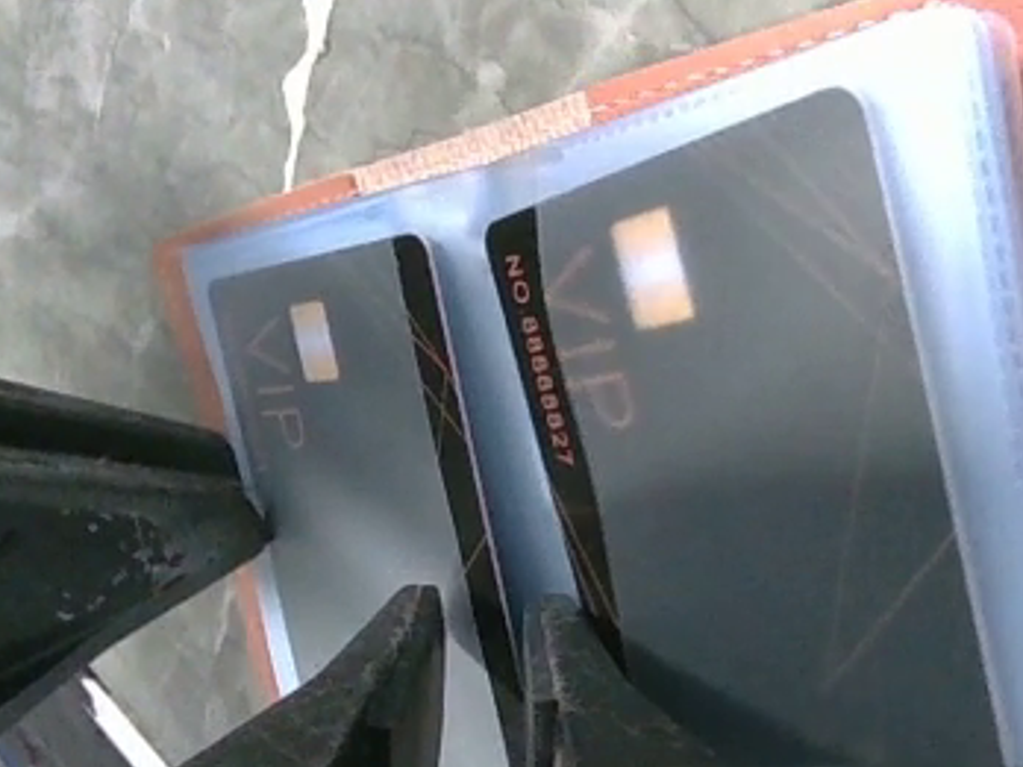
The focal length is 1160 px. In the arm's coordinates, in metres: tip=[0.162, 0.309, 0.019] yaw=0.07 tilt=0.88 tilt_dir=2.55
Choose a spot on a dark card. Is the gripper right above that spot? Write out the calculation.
Dark card: pixel (704, 301)
Where the gripper would land: (503, 601)
Error right in the picture ≈ 0.031 m
Error up in the picture ≈ 0.046 m
Picture right, in the arm's axes = (cos(yaw), sin(yaw)) = (cos(0.07), sin(0.07)) = (0.998, 0.070)
Picture up, in the arm's axes = (-sin(yaw), cos(yaw)) = (-0.070, 0.998)
Move = error right * picture right + error up * picture up = 0.031 * (0.998, 0.070) + 0.046 * (-0.070, 0.998) = (0.028, 0.048) m
New position = tip + move = (0.162, 0.309) + (0.028, 0.048) = (0.190, 0.357) m
Length of the move = sqrt(0.028^2 + 0.048^2) = 0.056 m
Lined up (within 0.02 m)? 0.056 >= 0.02, so no
